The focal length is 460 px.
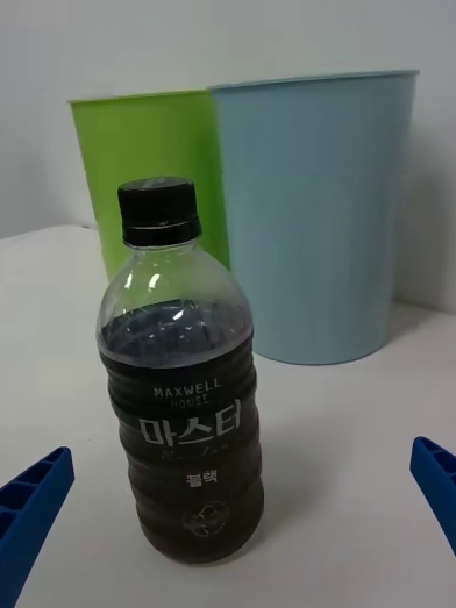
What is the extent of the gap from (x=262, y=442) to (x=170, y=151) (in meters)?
0.287

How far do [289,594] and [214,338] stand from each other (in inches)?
5.10

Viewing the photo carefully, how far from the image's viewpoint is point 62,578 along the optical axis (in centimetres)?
22.3

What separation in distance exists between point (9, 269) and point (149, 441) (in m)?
0.614

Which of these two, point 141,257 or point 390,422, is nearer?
point 141,257

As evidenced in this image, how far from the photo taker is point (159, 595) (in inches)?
8.26

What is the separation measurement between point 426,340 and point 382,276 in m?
0.089

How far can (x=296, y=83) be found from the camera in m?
0.300

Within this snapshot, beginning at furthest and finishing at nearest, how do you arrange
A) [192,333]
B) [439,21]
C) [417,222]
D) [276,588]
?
[417,222] > [439,21] > [276,588] > [192,333]

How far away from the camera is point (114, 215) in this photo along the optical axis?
478 millimetres

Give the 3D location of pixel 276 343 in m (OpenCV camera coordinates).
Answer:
(0.042, 0.034, 0.394)

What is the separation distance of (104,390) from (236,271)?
0.151m

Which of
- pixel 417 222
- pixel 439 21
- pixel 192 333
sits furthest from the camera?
pixel 417 222

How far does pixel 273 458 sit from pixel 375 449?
6.6cm

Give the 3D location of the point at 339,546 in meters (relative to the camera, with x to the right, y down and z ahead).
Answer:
(0.057, 0.125, 0.226)

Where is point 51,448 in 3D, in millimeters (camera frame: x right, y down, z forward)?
(-123, 101, 316)

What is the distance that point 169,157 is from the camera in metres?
0.446

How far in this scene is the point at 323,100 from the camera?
0.992 ft

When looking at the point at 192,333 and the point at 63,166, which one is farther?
the point at 63,166

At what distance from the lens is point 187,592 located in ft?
0.690

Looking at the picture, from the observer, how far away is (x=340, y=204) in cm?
33.4

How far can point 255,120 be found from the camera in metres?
0.324
